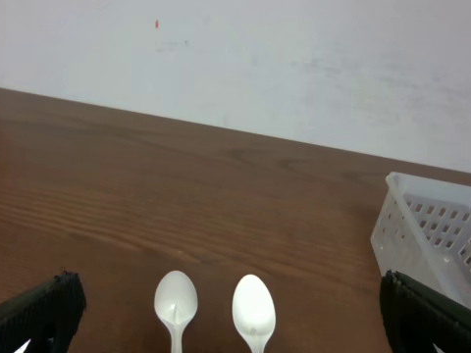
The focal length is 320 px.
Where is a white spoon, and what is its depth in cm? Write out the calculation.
Location: (177, 294)
Edges: (156, 311), (195, 311)
Apparent span = 195 − 156 = 39 px
Real span ≈ 3.3 cm
Distance = focal length × real span ÷ apparent span = 320 × 3.3 ÷ 39 = 27.1 cm
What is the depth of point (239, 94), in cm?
57.8
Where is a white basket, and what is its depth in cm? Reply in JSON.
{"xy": [455, 236], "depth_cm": 37.9}
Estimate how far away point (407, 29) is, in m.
0.486
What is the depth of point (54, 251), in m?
0.311
